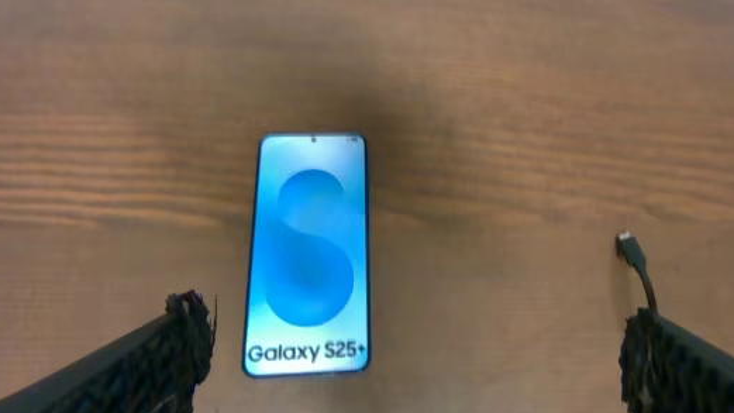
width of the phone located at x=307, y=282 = 7.4 centimeters
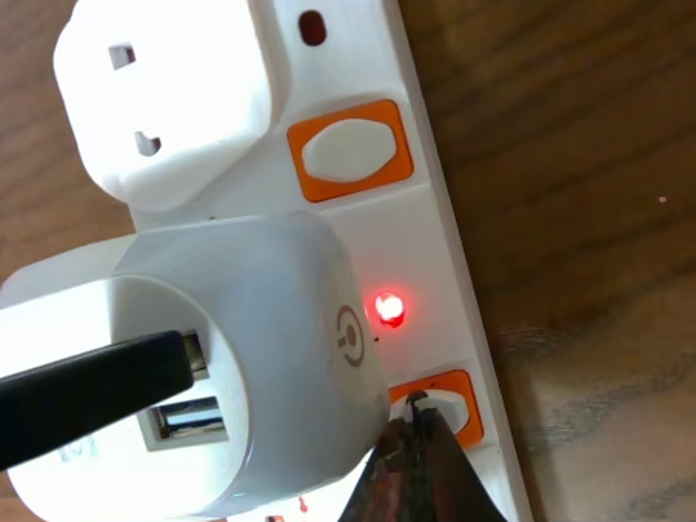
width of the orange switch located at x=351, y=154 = 1.5 centimeters
